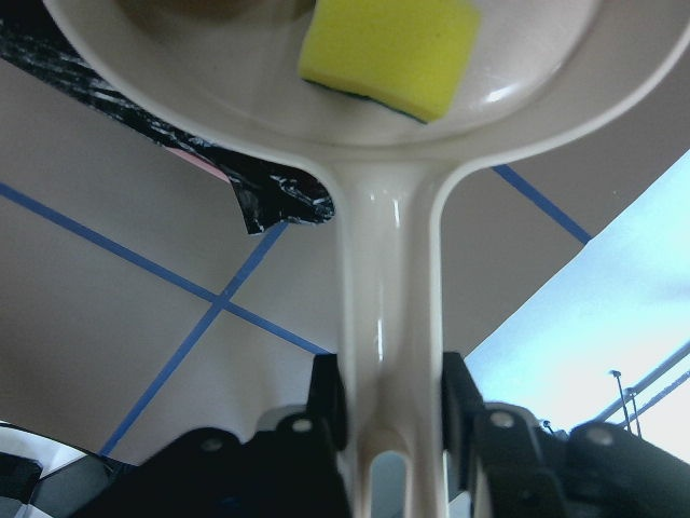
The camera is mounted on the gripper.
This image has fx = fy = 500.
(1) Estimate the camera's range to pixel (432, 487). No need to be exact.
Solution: Approximately 14 centimetres
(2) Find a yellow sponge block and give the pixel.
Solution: (389, 54)
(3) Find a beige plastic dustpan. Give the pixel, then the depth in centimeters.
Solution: (387, 260), 15 centimetres
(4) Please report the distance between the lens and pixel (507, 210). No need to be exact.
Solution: Approximately 43 centimetres
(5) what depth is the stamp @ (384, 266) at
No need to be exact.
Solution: Stamp not found
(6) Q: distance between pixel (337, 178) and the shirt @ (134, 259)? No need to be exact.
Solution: Not found
